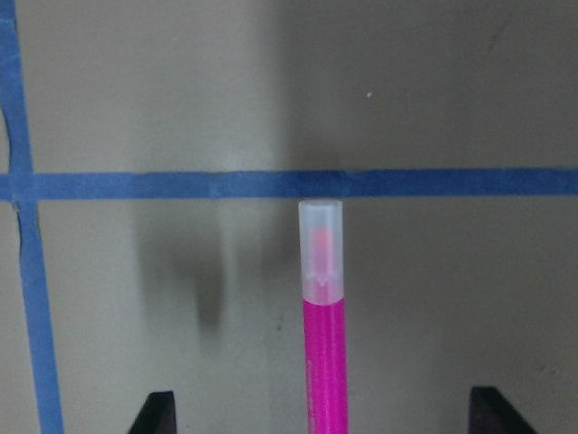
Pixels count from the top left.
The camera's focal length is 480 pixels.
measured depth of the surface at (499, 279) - 0.18 m
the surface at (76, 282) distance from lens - 0.19 m
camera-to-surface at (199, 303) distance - 0.19 m
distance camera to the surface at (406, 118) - 0.17 m
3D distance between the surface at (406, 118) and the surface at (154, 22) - 0.10 m
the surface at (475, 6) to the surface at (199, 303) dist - 0.15 m
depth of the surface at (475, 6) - 0.17 m
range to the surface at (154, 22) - 0.17 m
